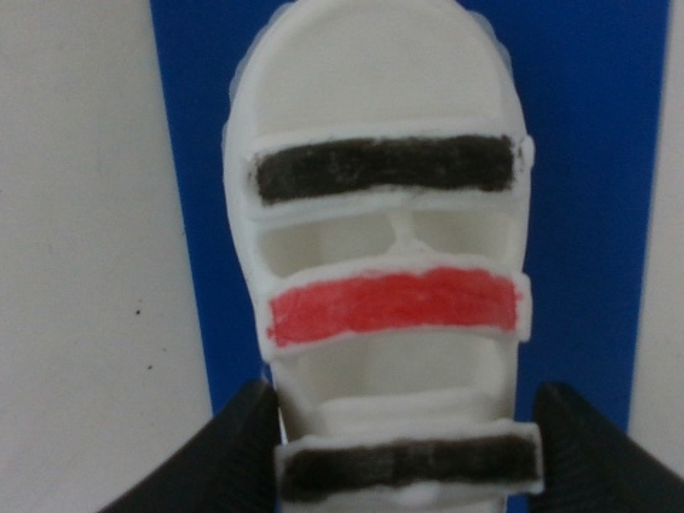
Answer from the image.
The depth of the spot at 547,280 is 14.8 cm.
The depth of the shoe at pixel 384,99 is 10.3 cm.
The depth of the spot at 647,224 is 14.2 cm.
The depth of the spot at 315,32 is 10.4 cm.
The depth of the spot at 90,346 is 14.7 cm.
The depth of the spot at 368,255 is 10.2 cm.
